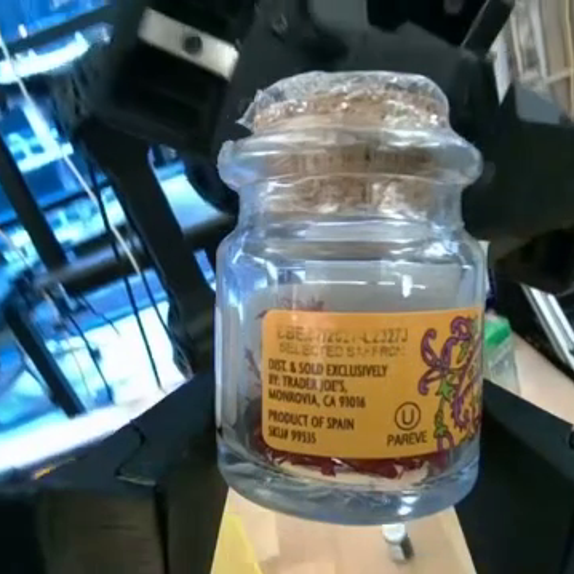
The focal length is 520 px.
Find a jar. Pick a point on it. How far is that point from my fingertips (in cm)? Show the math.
Where the fingertips would meet: at (332, 383), depth ≈ 11.0 cm
Jar: at (352, 261), depth ≈ 6.6 cm
Forward = object depth - fingertip depth = 6.6 - 11.0 = -4.4 cm
Right of the fingertips ≈ -0.1 cm
Down from the fingertips ≈ -2.3 cm
Straight-line distance = √(forward² + right² + down²) = √((-4.4)² + (-0.1)² + (-2.3)²) = 5.0 cm
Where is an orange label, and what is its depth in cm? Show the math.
Location: (370, 373)
Edges: (372, 314), (372, 458)
Size in pixels = 458 - 314 = 144 px
Actual size ≈ 1.8 cm
Distance from the camera = focal length · actual size / size in pixels = 520 · 1.8 / 144 = 6.5 cm
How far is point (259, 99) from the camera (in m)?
0.08
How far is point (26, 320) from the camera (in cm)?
210.7
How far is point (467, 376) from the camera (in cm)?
7.2
